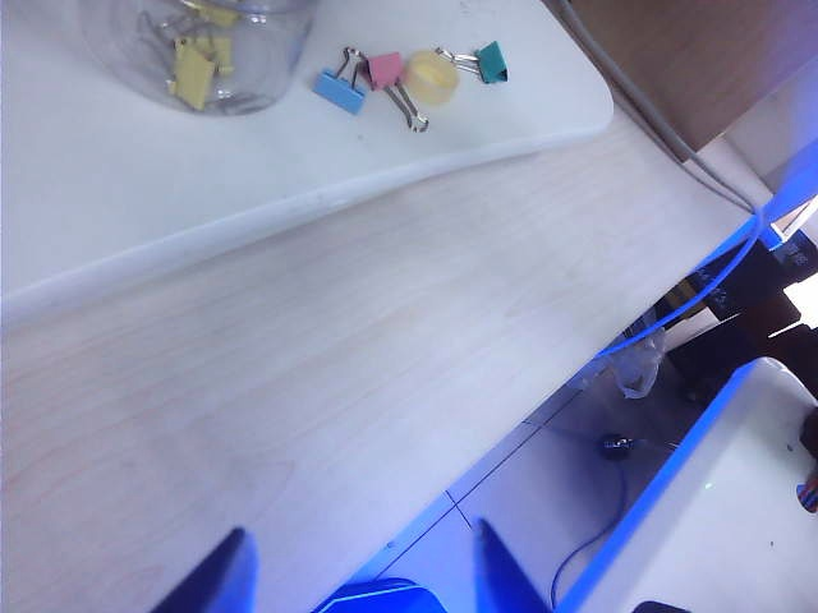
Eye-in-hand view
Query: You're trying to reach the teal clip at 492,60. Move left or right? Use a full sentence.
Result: The lateral correction needed for the teal clip at 492,60 is to the right.
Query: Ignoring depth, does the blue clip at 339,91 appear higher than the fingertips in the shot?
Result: Yes.
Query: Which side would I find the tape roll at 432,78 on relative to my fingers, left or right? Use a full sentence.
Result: The tape roll at 432,78 lies to the gripper's right.
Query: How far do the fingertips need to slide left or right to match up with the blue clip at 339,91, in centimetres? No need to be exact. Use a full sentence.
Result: The lateral offset of the blue clip at 339,91 from the gripper fingertips is 4 cm to the left.
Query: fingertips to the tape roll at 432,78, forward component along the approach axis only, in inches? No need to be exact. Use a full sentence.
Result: In the gripper's forward direction, the gap from the tips to the tape roll at 432,78 measures 12 in.
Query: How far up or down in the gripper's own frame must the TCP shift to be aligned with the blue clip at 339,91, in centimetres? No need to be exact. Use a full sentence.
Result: The up/down move of the end effector in its own frame that lines it up with the blue clip at 339,91 is 3 cm up.
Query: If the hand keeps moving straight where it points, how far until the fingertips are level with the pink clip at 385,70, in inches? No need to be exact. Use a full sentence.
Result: Looking down the gripper's axis, the fingertips are behind the pink clip at 385,70 by 11 in.
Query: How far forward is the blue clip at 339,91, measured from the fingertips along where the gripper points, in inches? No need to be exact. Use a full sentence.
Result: To be level with the blue clip at 339,91, the gripper must still advance 10 in.
